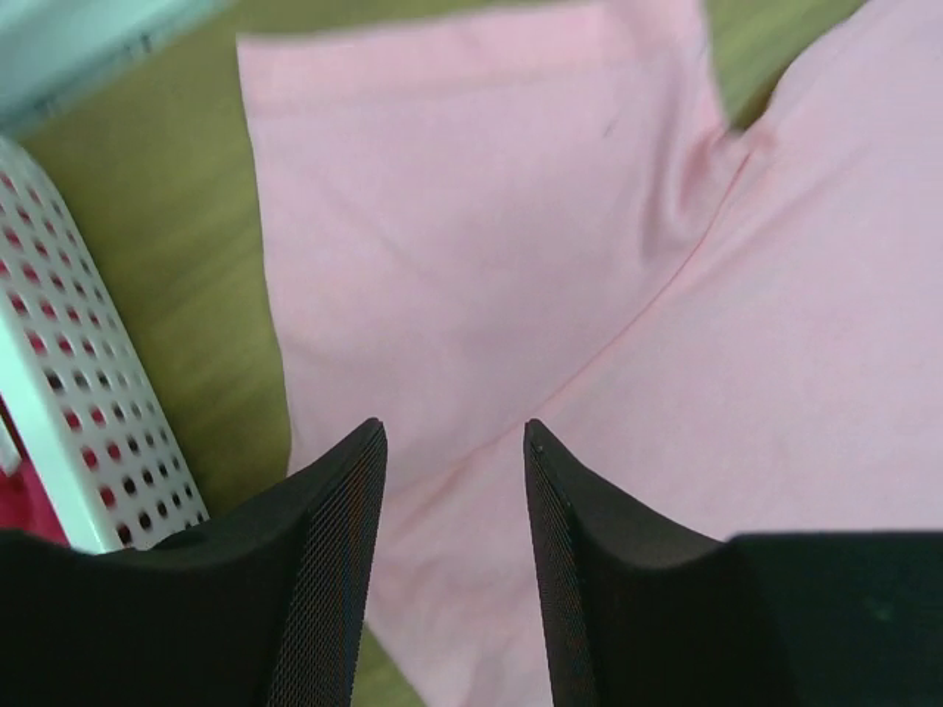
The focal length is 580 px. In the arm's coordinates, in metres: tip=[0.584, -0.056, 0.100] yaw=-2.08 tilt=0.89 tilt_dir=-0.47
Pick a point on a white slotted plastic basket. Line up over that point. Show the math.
White slotted plastic basket: pixel (80, 398)
Where the gripper would land: (471, 402)
Offset right in the image ~ -0.110 m
Offset up in the image ~ 0.007 m
Image right, in the arm's axes = (cos(yaw), sin(yaw)) = (cos(-2.08), sin(-2.08)) = (-0.487, -0.873)
Image up, in the arm's axes = (-sin(yaw), cos(yaw)) = (0.873, -0.487)
Move = offset right * image right + offset up * image up = -0.110 * (-0.487, -0.873) + 0.007 * (0.873, -0.487) = (0.060, 0.093) m
Goal = tip + move = (0.584, -0.056) + (0.060, 0.093) = (0.644, 0.037) m
Length of the move = sqrt(0.060**2 + 0.093**2) = 0.111 m
Lined up to begin with (within 0.02 m)? 0.111 >= 0.02, so no
